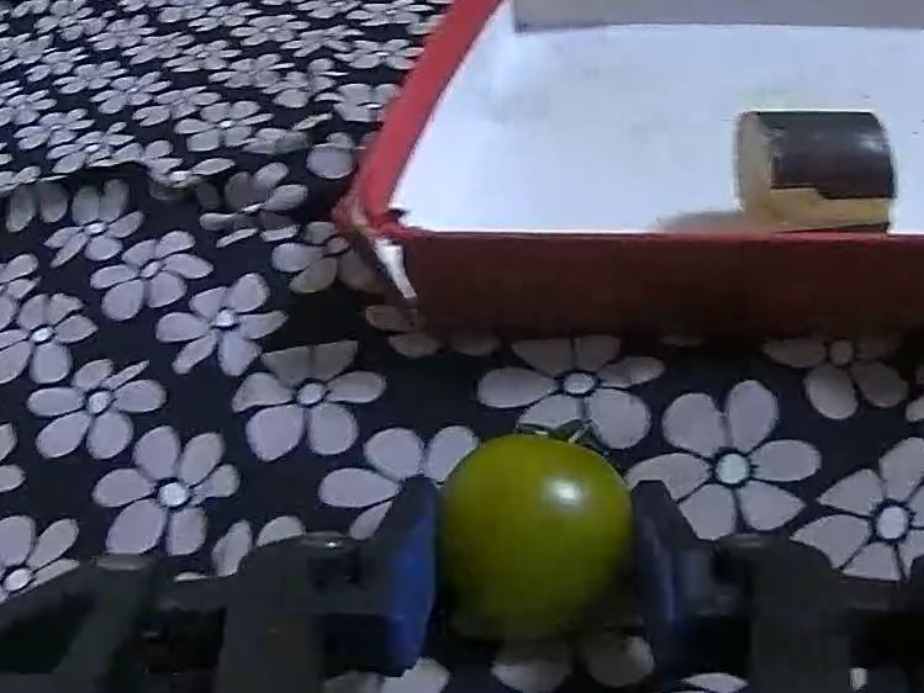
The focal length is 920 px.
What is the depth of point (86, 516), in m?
0.18
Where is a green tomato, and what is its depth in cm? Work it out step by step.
Location: (532, 512)
Opposite edges: (534, 435), (534, 635)
Size in the image = 635 - 435 = 200 px
Real size ~ 3.1 cm
Distance = focal length * real size / size in the image = 920 * 3.1 / 200 = 14.3 cm
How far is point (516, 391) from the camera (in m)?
0.20
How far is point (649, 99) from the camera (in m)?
0.30
